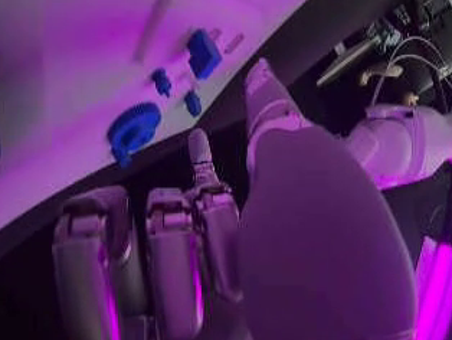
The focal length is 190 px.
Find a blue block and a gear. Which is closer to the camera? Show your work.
Blue block: pixel (205, 54), depth ≈ 12.7 cm
Gear: pixel (134, 130), depth ≈ 17.9 cm
Depths: 12.7 < 17.9
Closer to the camera: blue block
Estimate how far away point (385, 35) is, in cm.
102.8
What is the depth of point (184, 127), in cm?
33.3
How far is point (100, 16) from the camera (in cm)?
7.0
